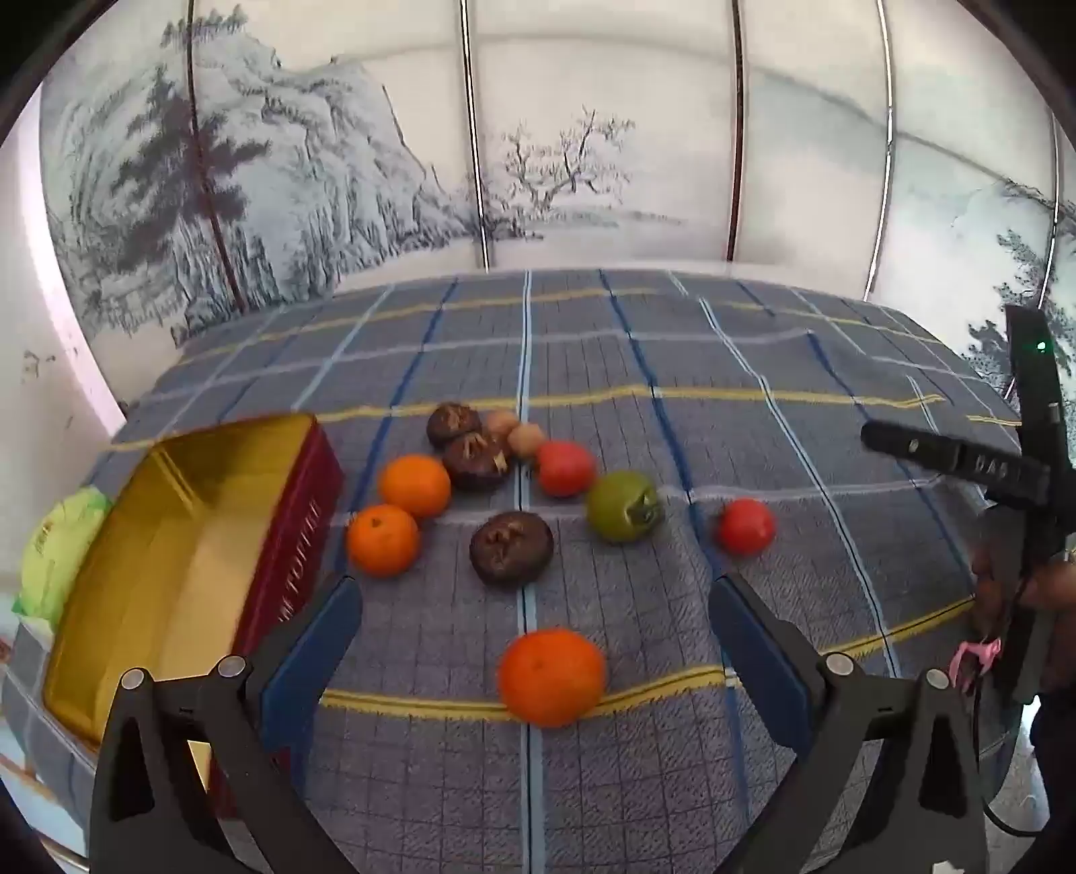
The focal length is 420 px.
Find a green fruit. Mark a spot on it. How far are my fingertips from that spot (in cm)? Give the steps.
Where the fingertips would meet: at (534, 564), depth ~ 13.1 cm
Green fruit: at (625, 508), depth ~ 20.9 cm
Ahead = object depth - fingertip depth = 20.9 - 13.1 = 7.8 cm
Right of the fingertips ~ 4.7 cm
Down from the fingertips ~ -0.8 cm
Straight-line distance = sqrt(ahead**2 + right**2 + down**2) = sqrt(7.8**2 + 4.7**2 + (-0.8)**2) = 9.1 cm
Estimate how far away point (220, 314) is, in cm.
59.8
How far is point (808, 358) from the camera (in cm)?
36.8
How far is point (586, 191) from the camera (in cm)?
61.4
